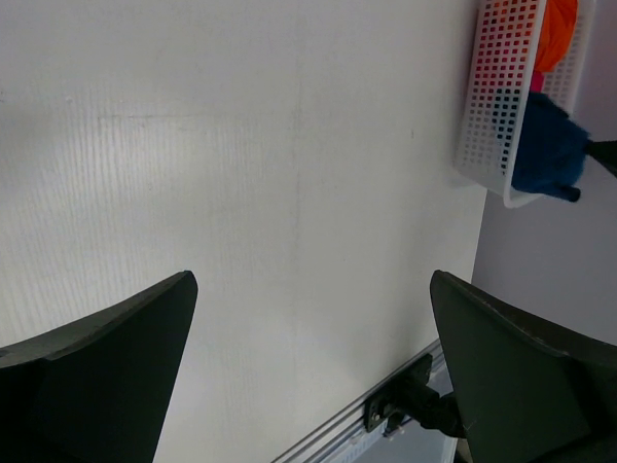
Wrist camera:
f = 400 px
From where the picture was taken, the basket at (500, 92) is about 577 mm away.
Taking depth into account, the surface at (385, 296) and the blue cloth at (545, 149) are 313 mm apart.
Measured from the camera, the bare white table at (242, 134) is 367 mm away.
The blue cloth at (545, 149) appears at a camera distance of 567 mm.
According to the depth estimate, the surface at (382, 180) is 531 mm from the camera.
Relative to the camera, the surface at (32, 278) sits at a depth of 283 mm.
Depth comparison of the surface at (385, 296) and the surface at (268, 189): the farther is the surface at (385, 296).
